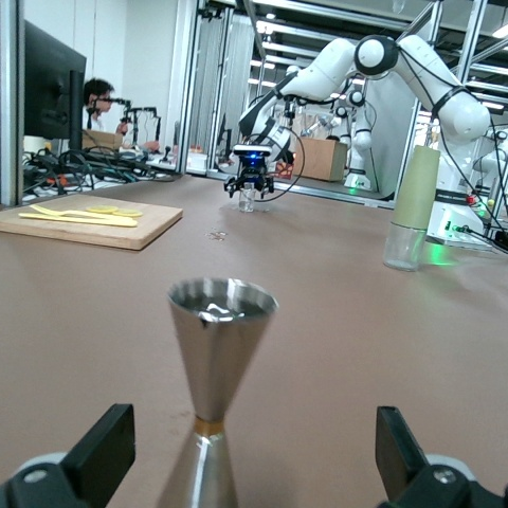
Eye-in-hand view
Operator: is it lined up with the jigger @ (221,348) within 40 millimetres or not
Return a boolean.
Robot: True
